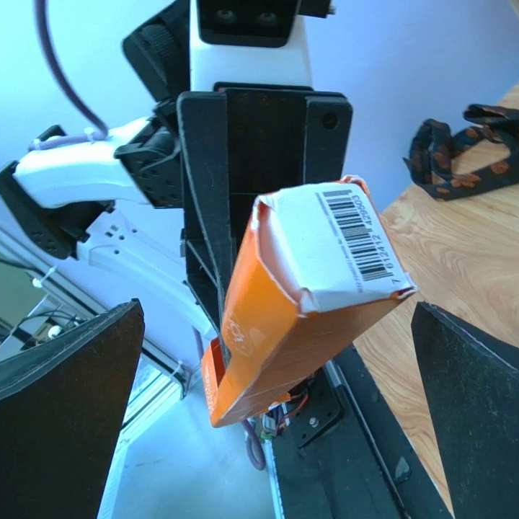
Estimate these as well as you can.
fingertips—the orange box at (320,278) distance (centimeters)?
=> 4.6
